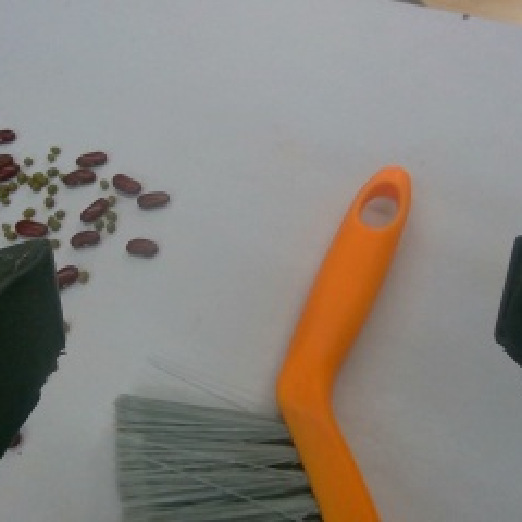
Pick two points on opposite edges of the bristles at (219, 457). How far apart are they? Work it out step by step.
Real span ≈ 6.5 cm
Opposite edges: (116, 457), (296, 457)
Apparent span = 296 − 116 = 180 px
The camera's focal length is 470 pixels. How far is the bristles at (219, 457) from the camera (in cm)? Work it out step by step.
Depth = focal length × real span ÷ apparent span = 470 × 6.5 ÷ 180 = 17.0 cm
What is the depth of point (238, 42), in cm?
28.2
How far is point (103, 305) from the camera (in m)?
0.20
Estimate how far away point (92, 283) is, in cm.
20.9
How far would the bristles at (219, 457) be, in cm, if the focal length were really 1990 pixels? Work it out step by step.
Depth = focal length × real span ÷ apparent span = 1990 × 6.5 ÷ 180 = 71.9 cm
